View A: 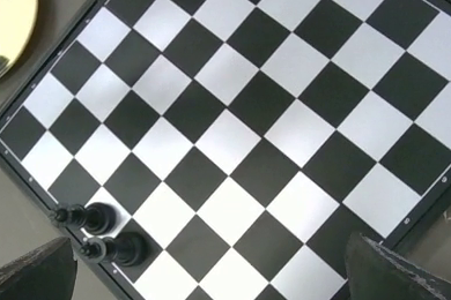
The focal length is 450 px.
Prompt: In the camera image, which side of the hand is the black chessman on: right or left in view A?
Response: left

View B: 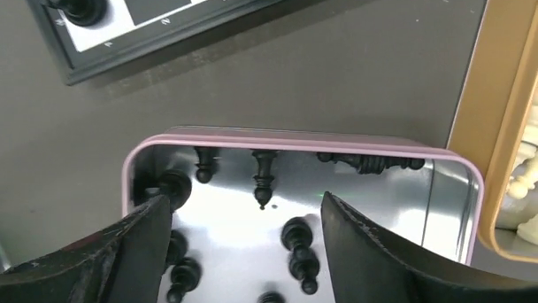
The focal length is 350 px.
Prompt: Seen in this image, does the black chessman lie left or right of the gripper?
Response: left

